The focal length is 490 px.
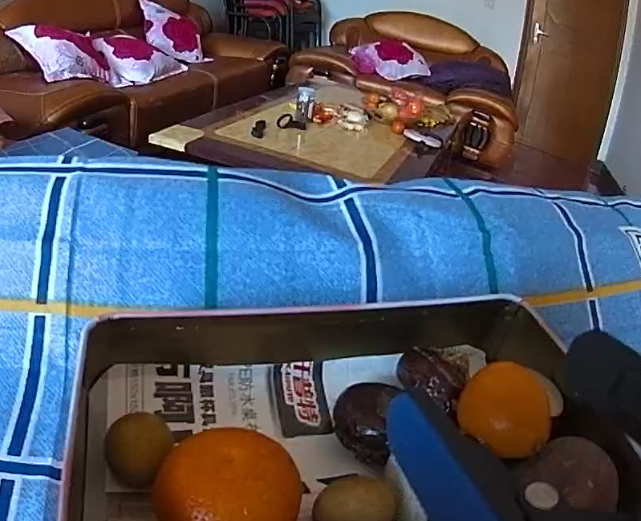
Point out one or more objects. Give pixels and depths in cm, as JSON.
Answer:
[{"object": "small brown-green fruit", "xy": [131, 447], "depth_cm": 15.5}, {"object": "metal tray", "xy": [79, 425], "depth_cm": 13.2}]

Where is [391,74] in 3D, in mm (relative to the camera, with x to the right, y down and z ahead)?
(520, -1195, 3061)

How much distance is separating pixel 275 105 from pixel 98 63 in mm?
859

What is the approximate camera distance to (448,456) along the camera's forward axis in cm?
8.8

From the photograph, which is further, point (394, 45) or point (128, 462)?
point (394, 45)

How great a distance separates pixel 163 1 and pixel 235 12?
0.834 metres

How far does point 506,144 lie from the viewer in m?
2.921

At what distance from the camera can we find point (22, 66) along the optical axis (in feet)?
5.695

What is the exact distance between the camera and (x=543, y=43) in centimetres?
348.6

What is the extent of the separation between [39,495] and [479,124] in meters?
3.118

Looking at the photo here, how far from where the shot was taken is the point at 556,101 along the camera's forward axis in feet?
12.036

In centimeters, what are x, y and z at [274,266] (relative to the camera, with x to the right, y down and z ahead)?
(-2.2, 0.3, 23.5)

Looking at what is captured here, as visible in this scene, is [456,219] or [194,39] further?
[194,39]

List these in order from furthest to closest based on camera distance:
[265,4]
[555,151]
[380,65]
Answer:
1. [555,151]
2. [265,4]
3. [380,65]

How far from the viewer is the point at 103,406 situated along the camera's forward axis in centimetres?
17.6

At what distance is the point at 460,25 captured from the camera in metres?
3.584

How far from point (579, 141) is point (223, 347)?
172.06 inches

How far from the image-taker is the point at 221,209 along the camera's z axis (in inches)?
9.40
